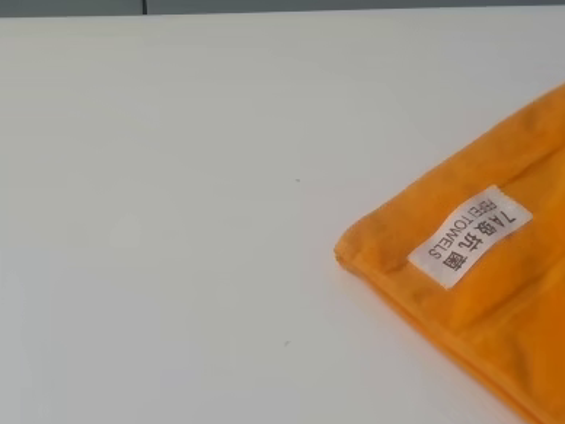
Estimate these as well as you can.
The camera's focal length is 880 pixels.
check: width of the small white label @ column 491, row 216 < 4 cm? yes
